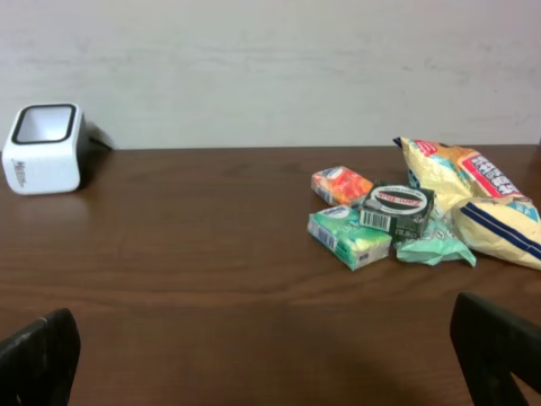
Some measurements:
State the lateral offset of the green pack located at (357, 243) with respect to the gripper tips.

Right: 9.8 centimetres

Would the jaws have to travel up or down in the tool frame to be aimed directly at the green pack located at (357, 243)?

Down

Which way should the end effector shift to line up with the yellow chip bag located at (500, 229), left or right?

Right

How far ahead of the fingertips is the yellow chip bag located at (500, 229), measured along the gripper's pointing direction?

22.9 centimetres

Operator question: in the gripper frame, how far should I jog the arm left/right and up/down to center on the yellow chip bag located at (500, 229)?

Right: 22.9 centimetres / down: 9.5 centimetres

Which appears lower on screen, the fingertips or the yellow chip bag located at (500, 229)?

The fingertips

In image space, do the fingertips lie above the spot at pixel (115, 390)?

Yes

